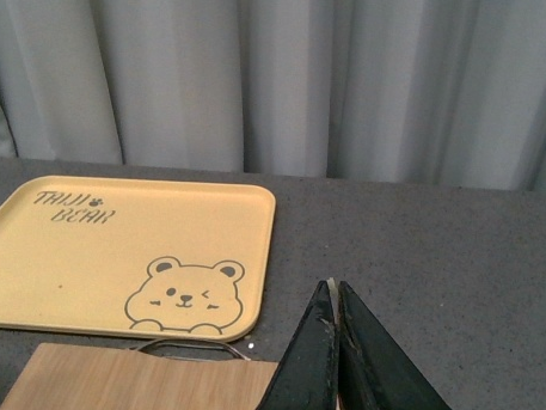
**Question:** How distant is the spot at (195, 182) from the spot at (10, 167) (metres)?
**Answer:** I'd say 0.264m.

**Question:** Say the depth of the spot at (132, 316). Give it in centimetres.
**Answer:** Estimated at 42.8cm.

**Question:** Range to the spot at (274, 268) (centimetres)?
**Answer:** Approximately 48.2cm.

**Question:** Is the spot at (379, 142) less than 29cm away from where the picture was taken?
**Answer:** No

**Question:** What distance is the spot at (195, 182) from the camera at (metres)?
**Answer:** 0.591m or so.

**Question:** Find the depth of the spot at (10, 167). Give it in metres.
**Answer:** It's 0.643m away.

